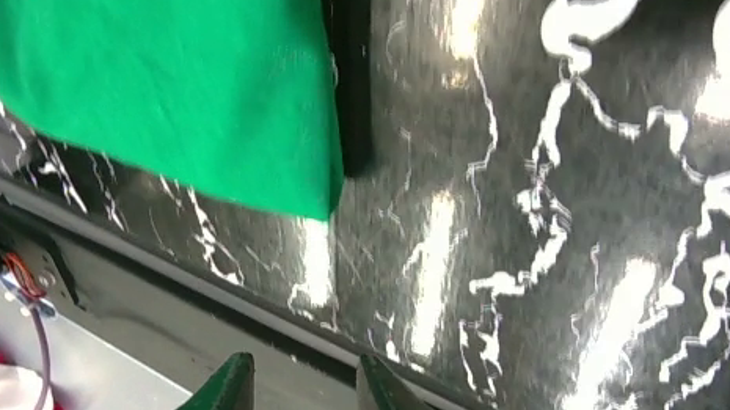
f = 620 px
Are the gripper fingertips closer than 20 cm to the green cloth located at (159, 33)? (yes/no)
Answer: yes
